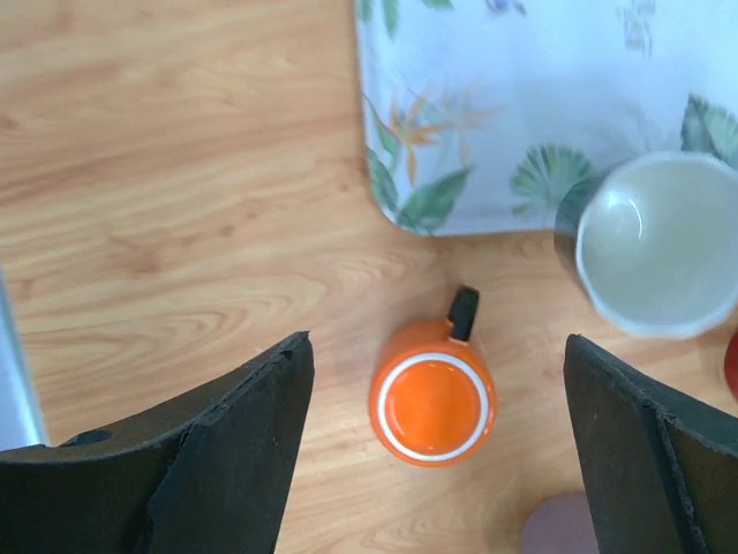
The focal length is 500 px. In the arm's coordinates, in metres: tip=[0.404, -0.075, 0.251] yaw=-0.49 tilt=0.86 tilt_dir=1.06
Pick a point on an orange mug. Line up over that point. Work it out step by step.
Orange mug: pixel (431, 395)
Spot straight below the gripper: (429, 292)
Error right in the image ~ 0.001 m
Error up in the image ~ -0.061 m
Image right, in the arm's axes = (cos(yaw), sin(yaw)) = (cos(-0.49), sin(-0.49)) = (0.882, -0.471)
Image up, in the arm's axes = (-sin(yaw), cos(yaw)) = (0.471, 0.882)
Move = error right * image right + error up * image up = 0.001 * (0.882, -0.471) + (-0.061) * (0.471, 0.882) = (-0.028, -0.054) m
Goal = tip + move = (0.404, -0.075) + (-0.028, -0.054) = (0.376, -0.129) m
Distance to move = sqrt((-0.028)**2 + (-0.054)**2) = 0.061 m
Lined up before moving (within 0.02 m)? 0.061 >= 0.02, so no
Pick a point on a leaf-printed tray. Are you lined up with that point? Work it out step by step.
Leaf-printed tray: pixel (524, 91)
Spot straight below the gripper: (429, 292)
Error right in the image ~ 0.071 m
Error up in the image ~ 0.156 m
Image right, in the arm's axes = (cos(yaw), sin(yaw)) = (cos(-0.49), sin(-0.49)) = (0.882, -0.471)
Image up, in the arm's axes = (-sin(yaw), cos(yaw)) = (0.471, 0.882)
Move = error right * image right + error up * image up = 0.071 * (0.882, -0.471) + 0.156 * (0.471, 0.882) = (0.136, 0.104) m
Goal = tip + move = (0.404, -0.075) + (0.136, 0.104) = (0.540, 0.029) m
Distance to move = sqrt(0.136**2 + 0.104**2) = 0.171 m
Lined up (within 0.02 m)? 0.171 >= 0.02, so no
